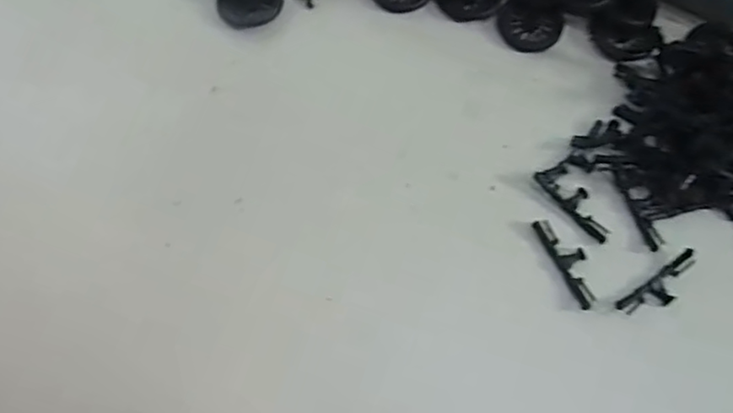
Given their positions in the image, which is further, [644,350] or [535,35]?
[535,35]

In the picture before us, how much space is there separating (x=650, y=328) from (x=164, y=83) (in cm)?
28.6

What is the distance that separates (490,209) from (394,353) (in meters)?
0.088

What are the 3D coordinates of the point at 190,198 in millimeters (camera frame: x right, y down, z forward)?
(-90, -5, 354)

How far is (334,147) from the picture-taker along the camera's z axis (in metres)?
0.364

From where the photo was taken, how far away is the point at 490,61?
37.7cm

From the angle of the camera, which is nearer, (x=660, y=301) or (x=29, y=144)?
(x=660, y=301)

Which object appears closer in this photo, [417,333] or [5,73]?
[417,333]

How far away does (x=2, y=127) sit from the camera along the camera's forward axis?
0.380 m

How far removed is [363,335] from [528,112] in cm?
14.9

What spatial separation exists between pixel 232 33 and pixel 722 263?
0.292 meters

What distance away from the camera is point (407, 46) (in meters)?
0.384

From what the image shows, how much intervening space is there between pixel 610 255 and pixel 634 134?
0.220 feet

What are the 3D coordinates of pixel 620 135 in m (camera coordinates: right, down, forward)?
(0.136, -0.038, 0.347)

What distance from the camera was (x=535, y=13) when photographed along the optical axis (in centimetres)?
38.0

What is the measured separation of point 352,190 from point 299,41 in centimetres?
9.6

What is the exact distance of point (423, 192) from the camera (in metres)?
0.355

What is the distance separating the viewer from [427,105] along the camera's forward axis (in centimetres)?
37.1

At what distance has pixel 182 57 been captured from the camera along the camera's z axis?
383 mm

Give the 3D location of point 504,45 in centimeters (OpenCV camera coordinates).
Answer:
(8.0, -9.3, 37.9)

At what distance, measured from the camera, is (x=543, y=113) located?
0.361m
